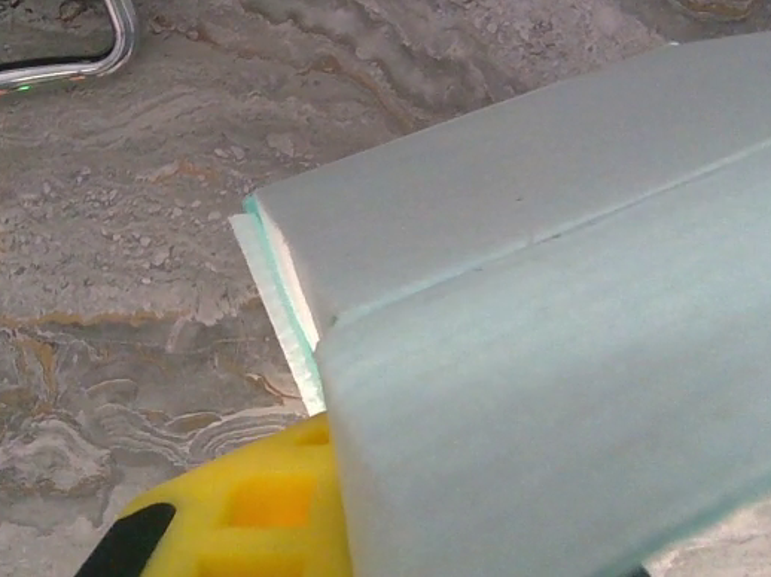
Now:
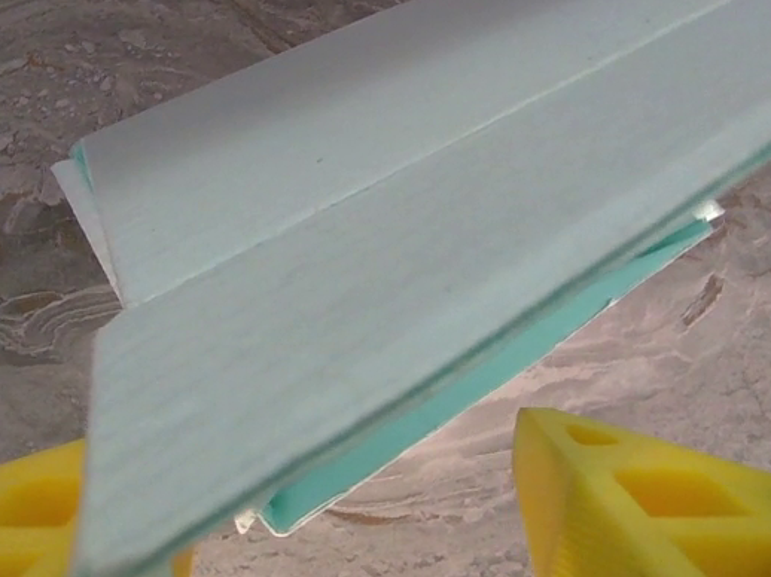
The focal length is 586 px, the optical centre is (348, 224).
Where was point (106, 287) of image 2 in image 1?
[261, 409]
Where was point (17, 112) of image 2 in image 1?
[171, 224]
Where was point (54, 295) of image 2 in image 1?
[214, 416]
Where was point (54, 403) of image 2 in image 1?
hidden
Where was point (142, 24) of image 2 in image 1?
[290, 127]
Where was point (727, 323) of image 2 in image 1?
out of view
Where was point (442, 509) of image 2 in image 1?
out of view
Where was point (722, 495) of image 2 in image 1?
on the gripper
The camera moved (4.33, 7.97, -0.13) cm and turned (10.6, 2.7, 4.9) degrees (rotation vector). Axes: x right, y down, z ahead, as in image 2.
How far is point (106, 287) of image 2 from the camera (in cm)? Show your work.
In image 1: (261, 409)
Lens distortion: small
Without the rotation = (261, 409) rotated by (-10.6, -2.7, -4.9) degrees = (247, 548)
Disparity in y = 548 - 287 = 261 px
Pixels from centre = 548 - 224 = 324 px
Depth = (focal length * move down - pixels from centre * move ahead) / disparity = (586 * 7.97 - 324 * (-0.13)) / 261 = (4670.42 - (-42.12)) / 261 = 4712.54 / 261 = 18.1 cm
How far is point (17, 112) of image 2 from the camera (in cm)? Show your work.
In image 1: (171, 224)
Lens distortion: small
Without the rotation = (171, 224) rotated by (-10.6, -2.7, -4.9) degrees = (142, 351)
Disparity in y = 351 - 112 = 239 px
Pixels from centre = 351 - 224 = 127 px
Depth = (focal length * move down - pixels from centre * move ahead) / disparity = (586 * 7.97 - 127 * (-0.13)) / 239 = (4670.42 - (-16.51)) / 239 = 4686.93 / 239 = 19.6 cm
